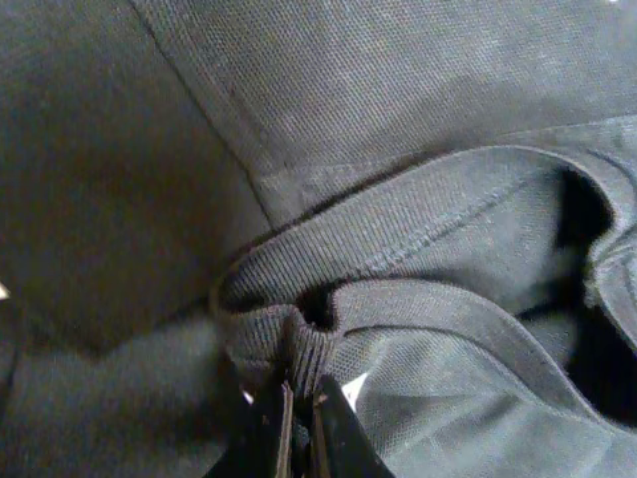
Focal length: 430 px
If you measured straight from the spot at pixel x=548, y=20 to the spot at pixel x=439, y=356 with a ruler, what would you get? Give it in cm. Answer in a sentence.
I get 9 cm.
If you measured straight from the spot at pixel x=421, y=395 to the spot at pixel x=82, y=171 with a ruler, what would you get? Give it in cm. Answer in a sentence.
I get 10 cm.
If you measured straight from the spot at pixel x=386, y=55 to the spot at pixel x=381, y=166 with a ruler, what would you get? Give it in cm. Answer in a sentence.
I get 3 cm.
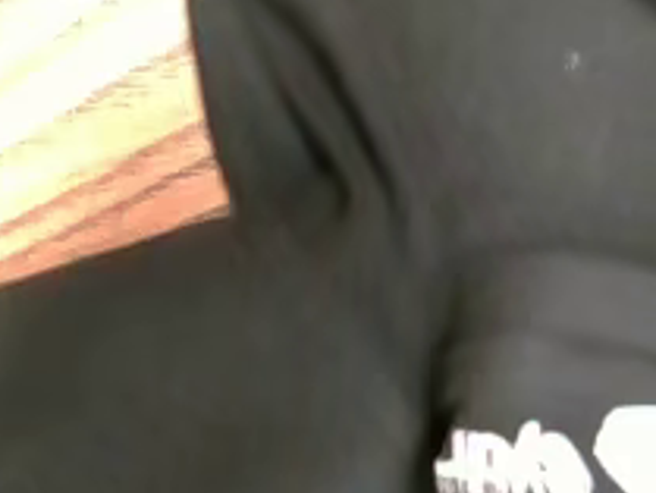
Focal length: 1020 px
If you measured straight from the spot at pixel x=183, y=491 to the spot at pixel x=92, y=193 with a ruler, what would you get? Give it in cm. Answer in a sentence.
I get 6 cm.
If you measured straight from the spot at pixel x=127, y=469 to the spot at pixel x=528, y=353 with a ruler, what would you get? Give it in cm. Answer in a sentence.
I get 7 cm.
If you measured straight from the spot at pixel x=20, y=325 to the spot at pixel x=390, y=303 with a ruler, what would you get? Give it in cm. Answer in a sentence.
I get 7 cm.
